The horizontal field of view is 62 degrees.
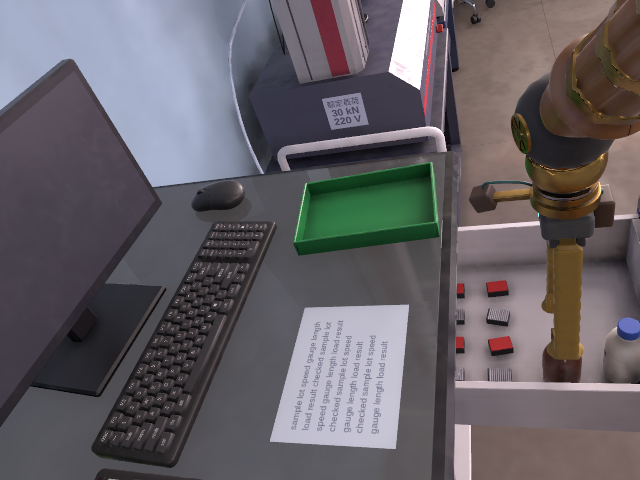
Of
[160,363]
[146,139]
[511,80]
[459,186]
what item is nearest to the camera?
[160,363]

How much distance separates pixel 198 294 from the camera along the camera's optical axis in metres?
0.808

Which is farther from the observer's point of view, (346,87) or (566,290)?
(346,87)

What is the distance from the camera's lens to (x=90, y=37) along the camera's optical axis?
1.066 metres

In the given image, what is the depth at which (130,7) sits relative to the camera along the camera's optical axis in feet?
3.910

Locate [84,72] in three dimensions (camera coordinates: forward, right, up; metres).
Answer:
(1.044, -0.460, 0.327)

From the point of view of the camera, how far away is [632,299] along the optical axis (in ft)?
2.910

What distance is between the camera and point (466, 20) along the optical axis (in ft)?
10.694

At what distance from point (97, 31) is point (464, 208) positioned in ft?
4.722

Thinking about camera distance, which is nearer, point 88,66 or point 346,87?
point 88,66

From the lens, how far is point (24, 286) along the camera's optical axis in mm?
687

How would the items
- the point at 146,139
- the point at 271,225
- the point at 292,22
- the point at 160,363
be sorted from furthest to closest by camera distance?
the point at 292,22 → the point at 146,139 → the point at 271,225 → the point at 160,363

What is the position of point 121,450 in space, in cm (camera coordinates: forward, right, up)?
(65.1, -24.2, -25.7)

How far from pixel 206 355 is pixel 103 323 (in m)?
0.223

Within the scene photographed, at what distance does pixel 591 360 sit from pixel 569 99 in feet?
1.848

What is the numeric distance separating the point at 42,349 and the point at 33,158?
253 mm

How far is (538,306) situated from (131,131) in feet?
2.947

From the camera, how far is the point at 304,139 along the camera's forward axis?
157.1cm

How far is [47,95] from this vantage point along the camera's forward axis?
717 millimetres

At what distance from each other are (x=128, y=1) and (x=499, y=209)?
4.705ft

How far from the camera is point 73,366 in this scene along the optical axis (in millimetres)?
788

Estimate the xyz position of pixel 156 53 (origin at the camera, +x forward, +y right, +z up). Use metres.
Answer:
(1.272, -0.390, 0.444)

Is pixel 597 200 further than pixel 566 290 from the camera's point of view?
No
